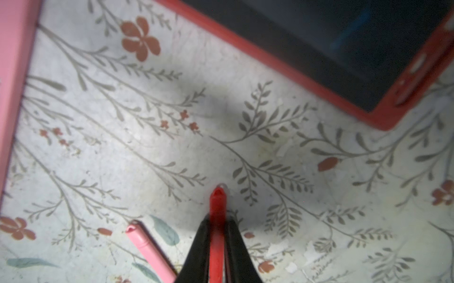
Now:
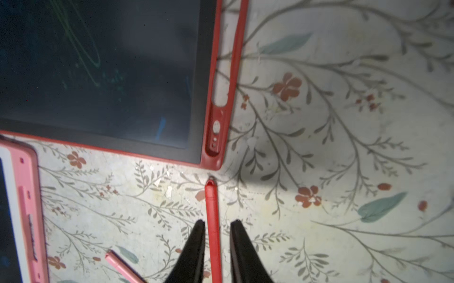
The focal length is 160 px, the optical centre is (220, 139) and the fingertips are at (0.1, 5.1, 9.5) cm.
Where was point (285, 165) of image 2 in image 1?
[452, 148]
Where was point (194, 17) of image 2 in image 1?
out of view
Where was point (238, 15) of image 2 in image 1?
out of view
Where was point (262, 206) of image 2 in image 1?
[391, 193]
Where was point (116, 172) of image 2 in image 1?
[214, 90]
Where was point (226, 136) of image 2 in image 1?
[423, 83]
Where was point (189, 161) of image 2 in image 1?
[357, 104]
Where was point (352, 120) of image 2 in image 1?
out of view
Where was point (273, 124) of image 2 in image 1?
out of view
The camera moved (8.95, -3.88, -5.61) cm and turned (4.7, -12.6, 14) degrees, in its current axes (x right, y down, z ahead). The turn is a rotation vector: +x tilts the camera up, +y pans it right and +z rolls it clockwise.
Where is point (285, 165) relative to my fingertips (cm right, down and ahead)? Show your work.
In image 1: (452, 148)
Lens distortion: small
Without the rotation = (452, 148) rotated by (-4.7, 12.6, -14) degrees = (606, 79)
Disparity in x = 606 - 285 = 321 px
Pixels from centre = 606 - 220 = 386 px
Depth = (focal length · move right - pixels from centre · move ahead) / disparity = (160 · 8.95 - 386 · (-5.61)) / 321 = (1432 - (-2165.46)) / 321 = 3597.46 / 321 = 11.2 cm
Right of the camera = (x - centre x) · depth / focal length = (285 - 220) · 11.2 / 160 = 4.5 cm
Down from the camera = (y - centre y) · depth / focal length = (165 - 139) · 11.2 / 160 = 1.8 cm
From the fingertips = (right, down, depth) - fingertips = (4.5, 1.8, 11.2) - (0.1, 5.1, 9.5) = (4.4, -3.3, 1.7) cm
Between the fingers? no
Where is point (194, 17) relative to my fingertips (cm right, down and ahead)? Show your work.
In image 1: out of view, so can't triangulate
Depth by eye ≈ 8.8 cm
Right of the camera ≈ -1.4 cm
Down from the camera ≈ -6.3 cm
From the fingertips = (right, down, depth) - fingertips = (-1.4, -6.3, 8.8) - (0.1, 5.1, 9.5) = (-1.5, -11.4, -0.7) cm
Between the fingers? no
